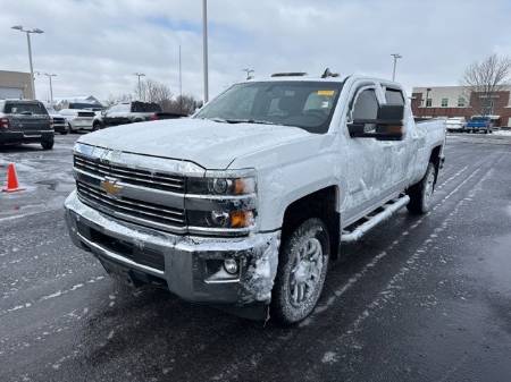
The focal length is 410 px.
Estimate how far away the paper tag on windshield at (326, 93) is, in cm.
382.9
